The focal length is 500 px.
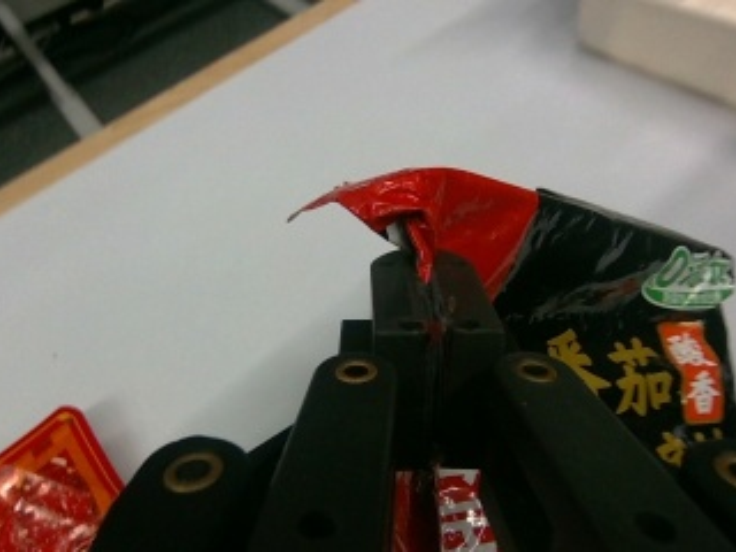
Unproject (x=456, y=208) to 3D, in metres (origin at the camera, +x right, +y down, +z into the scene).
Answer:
(0.020, -0.016, 0.116)

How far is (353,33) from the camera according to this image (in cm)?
39.0

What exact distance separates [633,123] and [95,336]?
1.075ft

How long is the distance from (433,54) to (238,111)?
0.480 ft

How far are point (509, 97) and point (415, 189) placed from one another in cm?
25.6

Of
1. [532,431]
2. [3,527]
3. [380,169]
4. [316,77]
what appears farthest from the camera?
[316,77]

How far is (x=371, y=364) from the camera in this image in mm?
73

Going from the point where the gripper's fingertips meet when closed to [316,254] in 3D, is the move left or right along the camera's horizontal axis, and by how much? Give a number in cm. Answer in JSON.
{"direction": "left", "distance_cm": 3.8}

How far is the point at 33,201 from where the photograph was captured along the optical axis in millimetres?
329

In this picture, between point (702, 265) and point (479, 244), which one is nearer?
point (479, 244)

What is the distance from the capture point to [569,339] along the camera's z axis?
0.461 feet

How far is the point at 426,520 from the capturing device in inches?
3.34

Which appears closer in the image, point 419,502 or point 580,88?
point 419,502

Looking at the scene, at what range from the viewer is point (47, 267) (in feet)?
0.961

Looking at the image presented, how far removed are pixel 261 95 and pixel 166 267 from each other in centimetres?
15.3

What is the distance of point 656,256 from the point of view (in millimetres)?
143

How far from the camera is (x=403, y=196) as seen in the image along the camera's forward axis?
102mm

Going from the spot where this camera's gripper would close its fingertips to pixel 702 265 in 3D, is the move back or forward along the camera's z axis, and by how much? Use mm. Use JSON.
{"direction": "forward", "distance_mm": 36}

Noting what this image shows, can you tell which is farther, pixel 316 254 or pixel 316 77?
pixel 316 77

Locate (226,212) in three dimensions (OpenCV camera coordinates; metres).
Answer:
(-0.084, -0.038, 0.299)

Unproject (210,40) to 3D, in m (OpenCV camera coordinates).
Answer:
(-0.515, -0.771, 1.631)

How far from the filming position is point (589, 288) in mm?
141

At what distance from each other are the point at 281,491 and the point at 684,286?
143mm

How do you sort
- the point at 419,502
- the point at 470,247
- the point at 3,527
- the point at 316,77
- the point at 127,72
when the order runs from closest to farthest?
the point at 419,502, the point at 470,247, the point at 3,527, the point at 316,77, the point at 127,72

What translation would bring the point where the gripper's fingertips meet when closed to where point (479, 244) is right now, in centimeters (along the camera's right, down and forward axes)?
(1.8, -1.5, 1.1)

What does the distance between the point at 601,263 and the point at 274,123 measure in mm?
260

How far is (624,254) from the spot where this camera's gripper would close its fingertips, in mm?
69
